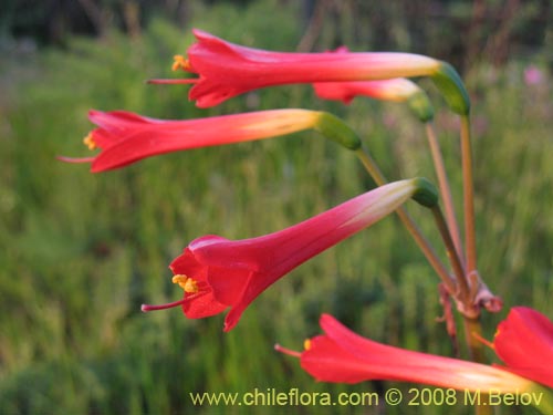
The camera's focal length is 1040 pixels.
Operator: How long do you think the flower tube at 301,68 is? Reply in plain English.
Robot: Roughly 6 centimetres.
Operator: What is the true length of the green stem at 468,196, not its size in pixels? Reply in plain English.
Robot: Looks like 3 centimetres.
